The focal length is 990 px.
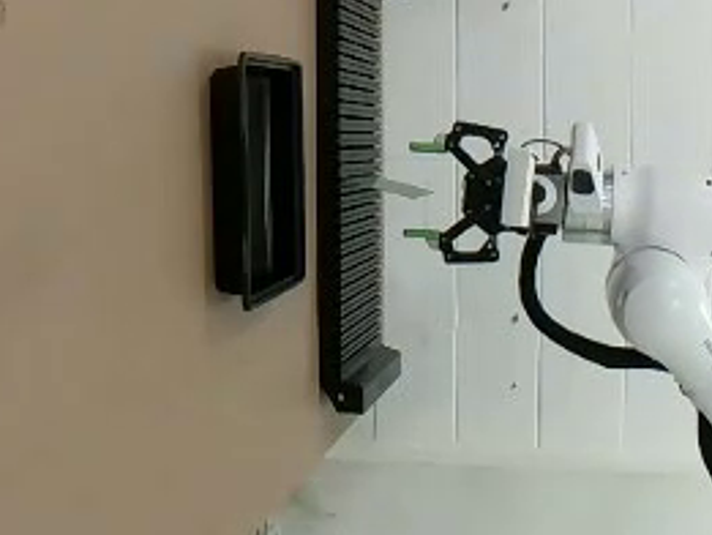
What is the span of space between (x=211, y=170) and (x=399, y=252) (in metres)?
1.46

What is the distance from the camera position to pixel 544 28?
2019mm

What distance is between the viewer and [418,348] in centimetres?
217.0

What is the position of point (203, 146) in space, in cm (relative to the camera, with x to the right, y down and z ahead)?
(-10.9, -8.7, 69.7)

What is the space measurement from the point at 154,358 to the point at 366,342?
472 mm

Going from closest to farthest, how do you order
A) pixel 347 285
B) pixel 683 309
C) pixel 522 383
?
1. pixel 683 309
2. pixel 347 285
3. pixel 522 383

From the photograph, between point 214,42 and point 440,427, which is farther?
point 440,427

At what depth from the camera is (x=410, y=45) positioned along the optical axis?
2103 mm

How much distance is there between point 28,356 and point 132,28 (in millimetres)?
216

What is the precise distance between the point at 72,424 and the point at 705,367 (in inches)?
24.28

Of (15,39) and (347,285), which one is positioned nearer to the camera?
(15,39)

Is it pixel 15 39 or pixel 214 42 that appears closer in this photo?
pixel 15 39

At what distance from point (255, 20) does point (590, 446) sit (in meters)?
1.53

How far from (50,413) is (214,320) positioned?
22.9 centimetres

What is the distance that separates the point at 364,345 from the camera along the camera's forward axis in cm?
106.1

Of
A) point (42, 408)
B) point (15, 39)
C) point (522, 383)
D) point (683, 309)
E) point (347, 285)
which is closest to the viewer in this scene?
point (15, 39)

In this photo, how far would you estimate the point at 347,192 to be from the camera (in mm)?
999

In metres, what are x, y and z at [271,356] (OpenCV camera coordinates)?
(-0.074, 0.077, 0.854)

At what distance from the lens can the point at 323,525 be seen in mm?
2218

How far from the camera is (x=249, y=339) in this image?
804 mm

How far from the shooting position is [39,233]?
49.6cm

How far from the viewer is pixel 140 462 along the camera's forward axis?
0.61 m

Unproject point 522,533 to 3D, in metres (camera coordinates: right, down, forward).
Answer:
(0.367, 0.584, 2.102)
